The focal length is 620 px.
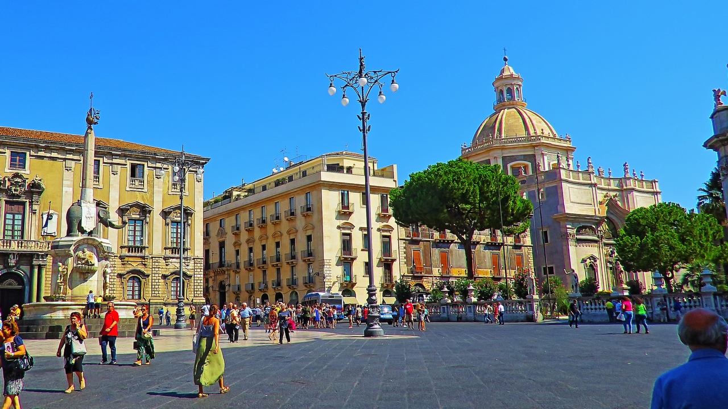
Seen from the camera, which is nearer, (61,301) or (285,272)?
(61,301)

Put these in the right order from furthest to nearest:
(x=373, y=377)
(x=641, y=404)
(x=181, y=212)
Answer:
(x=181, y=212), (x=373, y=377), (x=641, y=404)

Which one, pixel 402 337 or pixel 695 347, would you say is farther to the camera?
pixel 402 337

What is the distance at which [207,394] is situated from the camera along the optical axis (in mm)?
8953

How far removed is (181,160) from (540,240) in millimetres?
42254

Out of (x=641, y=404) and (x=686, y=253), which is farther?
(x=686, y=253)

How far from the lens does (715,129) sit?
109 feet

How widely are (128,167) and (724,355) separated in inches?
1808

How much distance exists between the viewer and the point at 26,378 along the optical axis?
37.7ft

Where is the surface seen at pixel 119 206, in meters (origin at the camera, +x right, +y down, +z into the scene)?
(-17.37, 0.12, 43.84)

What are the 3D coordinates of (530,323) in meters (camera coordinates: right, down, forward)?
(9.23, 6.63, 34.22)

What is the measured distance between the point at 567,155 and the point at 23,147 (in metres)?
56.1

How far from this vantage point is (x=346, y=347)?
18.0 meters

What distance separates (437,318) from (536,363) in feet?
104

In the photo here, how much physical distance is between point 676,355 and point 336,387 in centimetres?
817

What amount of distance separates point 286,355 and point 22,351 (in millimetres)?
8764

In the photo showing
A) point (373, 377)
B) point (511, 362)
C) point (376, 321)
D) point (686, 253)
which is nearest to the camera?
point (373, 377)

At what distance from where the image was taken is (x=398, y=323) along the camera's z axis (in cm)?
3794

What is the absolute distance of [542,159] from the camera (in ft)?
228

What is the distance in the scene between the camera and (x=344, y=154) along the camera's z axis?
64188 millimetres

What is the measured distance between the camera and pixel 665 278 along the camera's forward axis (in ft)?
171

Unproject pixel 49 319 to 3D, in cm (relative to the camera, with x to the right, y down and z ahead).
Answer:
(-1183, 432, 2317)

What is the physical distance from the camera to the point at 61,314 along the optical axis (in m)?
23.3
